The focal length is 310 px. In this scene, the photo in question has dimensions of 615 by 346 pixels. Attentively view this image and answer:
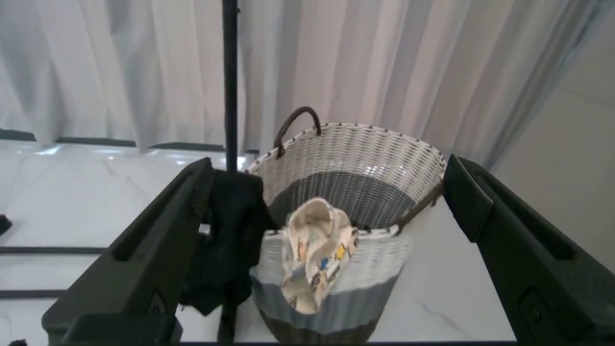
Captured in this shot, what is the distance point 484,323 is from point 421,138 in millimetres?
794

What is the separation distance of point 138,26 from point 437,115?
1.290 m

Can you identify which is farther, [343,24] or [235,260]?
[343,24]

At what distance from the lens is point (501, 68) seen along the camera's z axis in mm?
1311

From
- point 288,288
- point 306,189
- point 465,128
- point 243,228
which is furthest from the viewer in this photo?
point 465,128

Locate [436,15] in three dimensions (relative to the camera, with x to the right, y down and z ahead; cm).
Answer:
(49.0, -58.6, 113.7)

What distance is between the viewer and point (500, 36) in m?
1.225

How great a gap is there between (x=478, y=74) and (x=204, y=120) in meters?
1.210

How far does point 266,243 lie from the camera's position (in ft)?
1.500

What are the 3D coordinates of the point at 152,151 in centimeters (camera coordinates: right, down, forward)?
(-66.2, -9.6, 133.5)

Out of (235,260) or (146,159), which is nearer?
(235,260)

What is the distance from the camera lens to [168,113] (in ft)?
4.435

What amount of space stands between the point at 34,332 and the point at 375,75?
1311mm

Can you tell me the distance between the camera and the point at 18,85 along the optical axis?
1190 millimetres

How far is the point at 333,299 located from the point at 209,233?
25.8 centimetres

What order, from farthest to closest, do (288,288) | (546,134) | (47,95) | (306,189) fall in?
(47,95), (546,134), (306,189), (288,288)

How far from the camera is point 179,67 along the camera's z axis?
1.258 metres

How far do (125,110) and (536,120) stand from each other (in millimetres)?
1625

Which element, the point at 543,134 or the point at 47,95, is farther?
the point at 47,95

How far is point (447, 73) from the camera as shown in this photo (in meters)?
1.281

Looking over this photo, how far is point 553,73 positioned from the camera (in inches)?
49.61

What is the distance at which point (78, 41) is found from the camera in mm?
1165

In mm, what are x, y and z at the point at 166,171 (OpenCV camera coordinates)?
(-557, -8, 1241)
